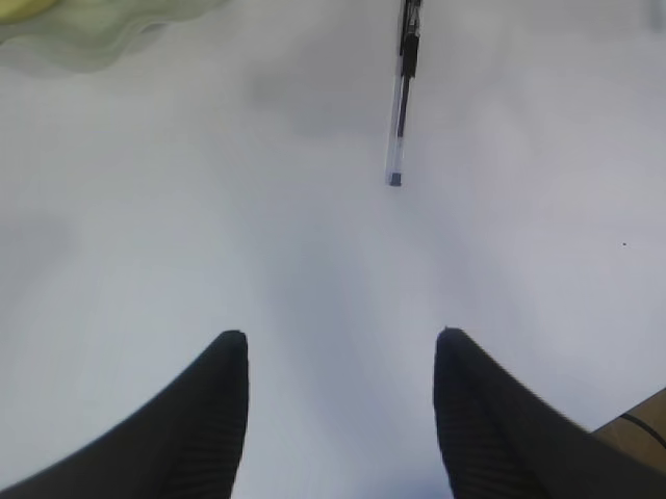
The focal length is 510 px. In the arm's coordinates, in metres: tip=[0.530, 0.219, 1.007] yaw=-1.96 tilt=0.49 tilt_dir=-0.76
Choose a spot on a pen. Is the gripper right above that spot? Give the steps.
Pen: pixel (410, 31)
Spot straight below the gripper: (272, 308)
Gap right in the picture: about 0.098 m
Gap up in the picture: about 0.201 m
Picture right, in the arm's axes = (cos(yaw), sin(yaw)) = (cos(-1.96), sin(-1.96)) = (-0.379, -0.925)
Picture up, in the arm's axes = (-sin(yaw), cos(yaw)) = (0.925, -0.379)
Move = gap right * picture right + gap up * picture up = 0.098 * (-0.379, -0.925) + 0.201 * (0.925, -0.379) = (0.149, -0.167) m
Target = tip + move = (0.530, 0.219) + (0.149, -0.167) = (0.679, 0.052) m
Distance to move = sqrt(0.149^2 + (-0.167)^2) = 0.224 m
Lined up (within 0.02 m)? 0.224 >= 0.02, so no
